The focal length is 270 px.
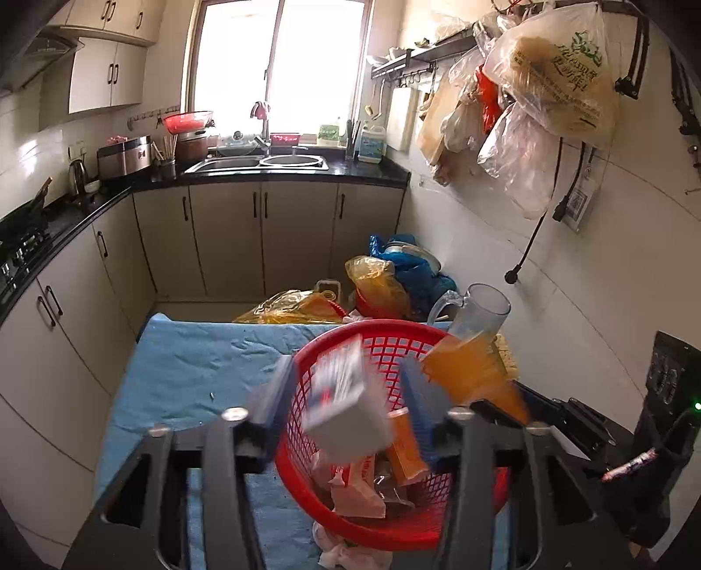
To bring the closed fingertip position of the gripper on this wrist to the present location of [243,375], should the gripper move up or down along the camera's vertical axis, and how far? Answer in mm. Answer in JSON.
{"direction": "down", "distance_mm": 94}

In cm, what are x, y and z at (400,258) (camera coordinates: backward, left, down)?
(-85.4, -16.6, -11.0)

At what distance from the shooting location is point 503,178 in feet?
1.545

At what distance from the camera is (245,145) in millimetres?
1404

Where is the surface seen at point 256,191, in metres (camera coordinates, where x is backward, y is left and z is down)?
(-1.140, 0.427, -0.470)

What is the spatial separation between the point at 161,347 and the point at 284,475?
0.382m

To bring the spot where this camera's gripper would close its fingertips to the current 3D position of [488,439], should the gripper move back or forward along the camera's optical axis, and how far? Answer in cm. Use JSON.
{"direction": "back", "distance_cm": 6.9}

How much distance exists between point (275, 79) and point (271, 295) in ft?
4.520

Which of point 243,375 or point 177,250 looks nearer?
point 243,375

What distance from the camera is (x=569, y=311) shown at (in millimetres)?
421

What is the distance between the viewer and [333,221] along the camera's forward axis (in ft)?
4.273

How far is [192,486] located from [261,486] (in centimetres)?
9.1

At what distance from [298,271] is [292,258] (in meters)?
0.088

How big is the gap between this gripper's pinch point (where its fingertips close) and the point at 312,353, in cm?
9.5

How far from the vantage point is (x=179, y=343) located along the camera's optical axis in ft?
1.313

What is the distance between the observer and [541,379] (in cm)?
48.5

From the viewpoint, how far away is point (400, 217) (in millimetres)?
1343

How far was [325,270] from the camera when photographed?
147.1 centimetres

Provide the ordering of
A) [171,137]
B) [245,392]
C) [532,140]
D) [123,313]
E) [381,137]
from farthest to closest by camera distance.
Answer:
[381,137] → [171,137] → [123,313] → [532,140] → [245,392]

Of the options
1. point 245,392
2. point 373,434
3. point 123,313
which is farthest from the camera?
point 123,313

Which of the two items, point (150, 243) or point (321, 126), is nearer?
point (150, 243)

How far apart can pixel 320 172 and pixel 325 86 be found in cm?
75.7

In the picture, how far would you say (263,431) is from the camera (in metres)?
0.066

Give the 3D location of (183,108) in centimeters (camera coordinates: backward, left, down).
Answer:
(-117.9, 105.5, -117.3)

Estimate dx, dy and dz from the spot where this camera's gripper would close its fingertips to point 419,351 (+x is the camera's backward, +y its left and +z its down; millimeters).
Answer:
(-132, -71, 25)

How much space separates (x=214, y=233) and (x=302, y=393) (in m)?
1.257

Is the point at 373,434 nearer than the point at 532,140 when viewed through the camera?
Yes
